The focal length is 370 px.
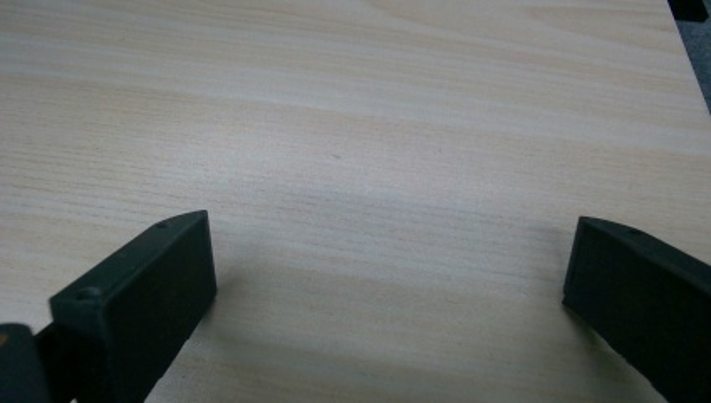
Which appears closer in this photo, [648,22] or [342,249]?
[342,249]

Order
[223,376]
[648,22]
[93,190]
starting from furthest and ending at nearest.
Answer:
[648,22] → [93,190] → [223,376]

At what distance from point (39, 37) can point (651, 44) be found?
246 mm

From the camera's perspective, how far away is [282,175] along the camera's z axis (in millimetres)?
115

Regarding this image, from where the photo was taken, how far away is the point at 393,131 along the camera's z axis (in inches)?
4.88

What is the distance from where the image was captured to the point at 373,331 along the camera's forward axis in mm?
94

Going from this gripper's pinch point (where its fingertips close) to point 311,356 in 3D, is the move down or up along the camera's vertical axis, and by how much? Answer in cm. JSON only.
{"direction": "down", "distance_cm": 3.2}

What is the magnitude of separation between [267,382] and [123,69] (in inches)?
4.87

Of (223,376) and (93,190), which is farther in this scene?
(93,190)

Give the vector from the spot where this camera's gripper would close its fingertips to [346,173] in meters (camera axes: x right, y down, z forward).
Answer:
(-0.012, -0.015, 0.004)

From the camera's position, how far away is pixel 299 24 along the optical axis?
0.149m

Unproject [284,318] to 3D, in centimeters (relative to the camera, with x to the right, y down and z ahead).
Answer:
(-1.9, 3.1, 9.5)

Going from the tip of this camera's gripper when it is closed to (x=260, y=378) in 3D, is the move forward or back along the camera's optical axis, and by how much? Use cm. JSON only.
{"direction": "back", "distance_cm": 2.4}

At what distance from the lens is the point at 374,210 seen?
110mm

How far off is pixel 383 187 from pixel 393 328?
42 millimetres

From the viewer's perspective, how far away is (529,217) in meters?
0.110

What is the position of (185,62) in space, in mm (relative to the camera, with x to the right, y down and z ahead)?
(-64, -53, 138)

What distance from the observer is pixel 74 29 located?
0.147m

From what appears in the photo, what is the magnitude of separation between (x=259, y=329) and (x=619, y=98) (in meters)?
0.147

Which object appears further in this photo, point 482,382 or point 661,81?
point 661,81

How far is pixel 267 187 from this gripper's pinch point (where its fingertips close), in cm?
3.8

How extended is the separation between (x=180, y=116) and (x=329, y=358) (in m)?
0.094

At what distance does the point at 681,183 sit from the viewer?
0.116 metres

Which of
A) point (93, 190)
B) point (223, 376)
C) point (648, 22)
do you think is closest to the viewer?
point (223, 376)

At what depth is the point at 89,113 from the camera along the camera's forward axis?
0.126 meters

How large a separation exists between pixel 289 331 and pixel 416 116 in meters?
0.081

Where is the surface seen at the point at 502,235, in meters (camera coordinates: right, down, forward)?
(0.043, 0.010, 0.107)
